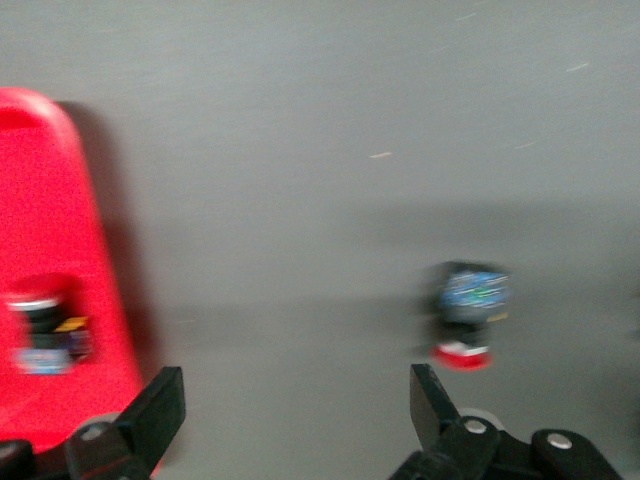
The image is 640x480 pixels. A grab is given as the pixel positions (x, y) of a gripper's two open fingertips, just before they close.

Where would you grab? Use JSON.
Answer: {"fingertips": [[413, 303], [508, 317]]}

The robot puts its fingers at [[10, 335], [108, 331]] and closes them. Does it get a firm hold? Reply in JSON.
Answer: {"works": true}

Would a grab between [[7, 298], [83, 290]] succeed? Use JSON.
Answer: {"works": true}

